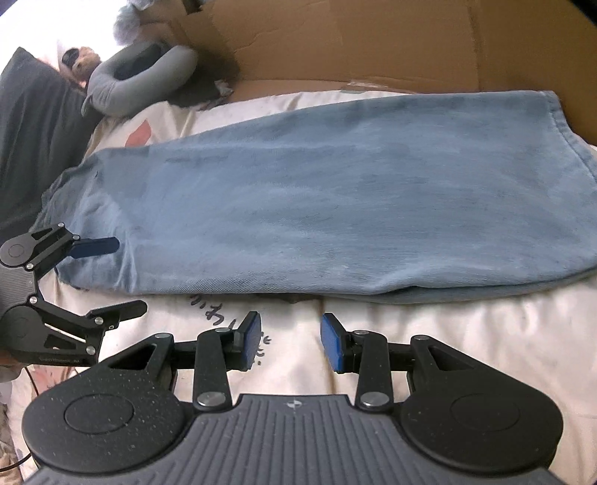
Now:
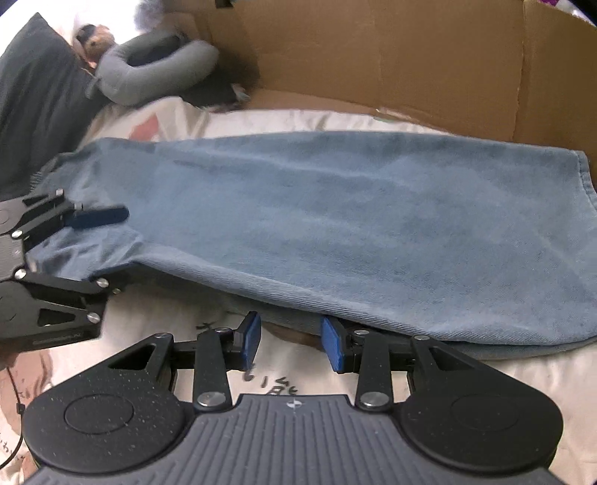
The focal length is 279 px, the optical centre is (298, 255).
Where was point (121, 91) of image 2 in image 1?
[112, 104]
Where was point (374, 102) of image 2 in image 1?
[344, 76]
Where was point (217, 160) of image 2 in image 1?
[202, 152]
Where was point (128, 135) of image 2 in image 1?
[124, 144]
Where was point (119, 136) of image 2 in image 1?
[116, 145]
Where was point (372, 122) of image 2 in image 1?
[340, 96]
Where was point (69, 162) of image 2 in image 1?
[75, 176]
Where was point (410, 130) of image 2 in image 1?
[374, 96]
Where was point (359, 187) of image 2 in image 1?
[322, 155]
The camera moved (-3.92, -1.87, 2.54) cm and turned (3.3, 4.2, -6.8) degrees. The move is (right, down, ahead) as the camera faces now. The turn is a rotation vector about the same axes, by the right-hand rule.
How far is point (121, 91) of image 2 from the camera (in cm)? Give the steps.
In image 1: (112, 104)
Lens distortion: too large to triangulate
Estimated depth: about 39.0 cm
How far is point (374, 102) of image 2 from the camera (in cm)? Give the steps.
In image 1: (344, 76)
Lens distortion: too large to triangulate
Estimated depth: about 37.2 cm
